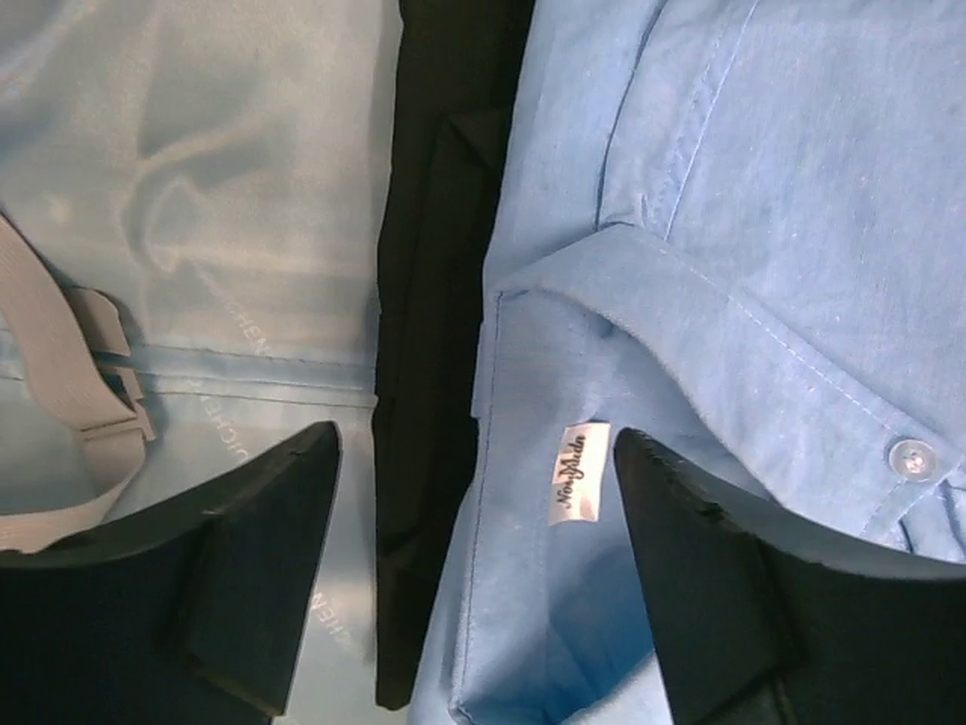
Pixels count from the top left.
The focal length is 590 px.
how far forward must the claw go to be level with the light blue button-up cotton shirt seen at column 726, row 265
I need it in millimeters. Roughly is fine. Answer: 53 millimeters.
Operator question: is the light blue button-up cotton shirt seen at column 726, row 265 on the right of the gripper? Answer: Yes.
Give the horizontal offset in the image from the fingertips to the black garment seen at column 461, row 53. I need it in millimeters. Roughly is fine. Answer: Left 7 millimeters.
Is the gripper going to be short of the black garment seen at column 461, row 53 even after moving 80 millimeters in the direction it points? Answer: Yes.
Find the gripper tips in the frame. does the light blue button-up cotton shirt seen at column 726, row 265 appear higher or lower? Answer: Higher.
